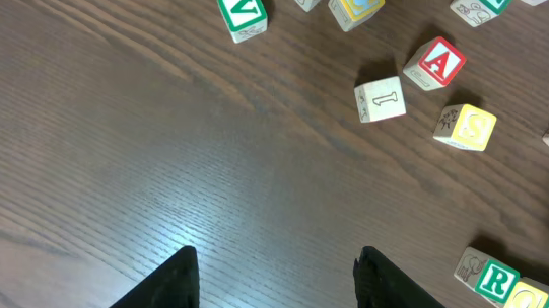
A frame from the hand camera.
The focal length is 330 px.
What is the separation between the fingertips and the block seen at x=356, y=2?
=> Approximately 22.3 centimetres.
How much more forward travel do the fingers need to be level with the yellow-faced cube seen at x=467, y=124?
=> Approximately 17.1 centimetres.
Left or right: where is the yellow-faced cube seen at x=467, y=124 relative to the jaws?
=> Right.
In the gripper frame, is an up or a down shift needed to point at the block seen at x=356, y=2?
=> Up.
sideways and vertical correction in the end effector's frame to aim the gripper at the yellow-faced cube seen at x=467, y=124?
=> Right 15.2 centimetres, then down 2.3 centimetres.
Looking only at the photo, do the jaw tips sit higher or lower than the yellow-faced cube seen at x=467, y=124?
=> Lower.
